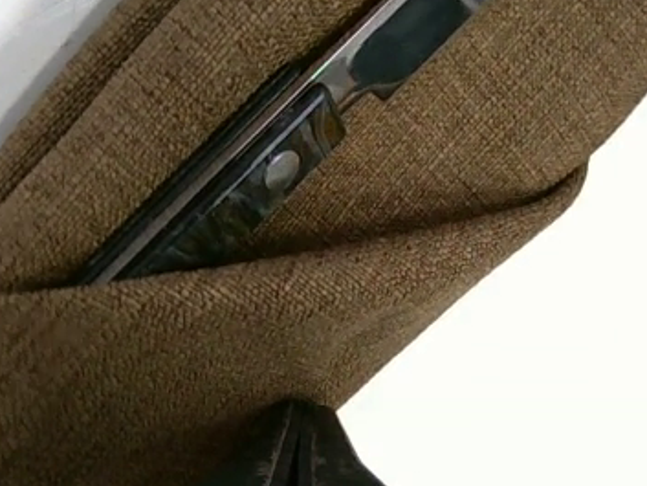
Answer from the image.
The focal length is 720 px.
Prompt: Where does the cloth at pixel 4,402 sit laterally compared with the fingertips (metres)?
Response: It comes to 0.042 metres left.

